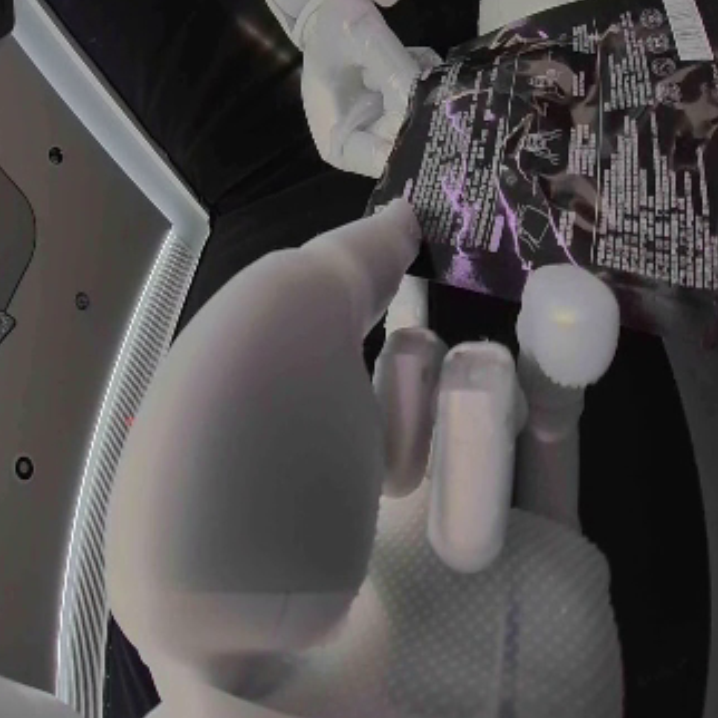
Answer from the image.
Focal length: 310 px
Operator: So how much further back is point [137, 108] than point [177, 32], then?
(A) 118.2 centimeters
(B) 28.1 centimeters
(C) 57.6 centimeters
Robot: (B) 28.1 centimeters
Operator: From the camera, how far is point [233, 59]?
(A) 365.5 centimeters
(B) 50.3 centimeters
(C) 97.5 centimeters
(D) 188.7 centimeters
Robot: (C) 97.5 centimeters
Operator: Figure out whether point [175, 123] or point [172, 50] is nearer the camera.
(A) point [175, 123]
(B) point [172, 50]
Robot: (B) point [172, 50]
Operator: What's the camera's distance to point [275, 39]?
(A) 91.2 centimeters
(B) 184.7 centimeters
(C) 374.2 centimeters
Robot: (A) 91.2 centimeters
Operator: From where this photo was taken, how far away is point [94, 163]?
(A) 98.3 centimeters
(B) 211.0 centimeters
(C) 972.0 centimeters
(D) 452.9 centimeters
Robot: (A) 98.3 centimeters
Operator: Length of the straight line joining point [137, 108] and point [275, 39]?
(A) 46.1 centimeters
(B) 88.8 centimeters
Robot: (B) 88.8 centimeters
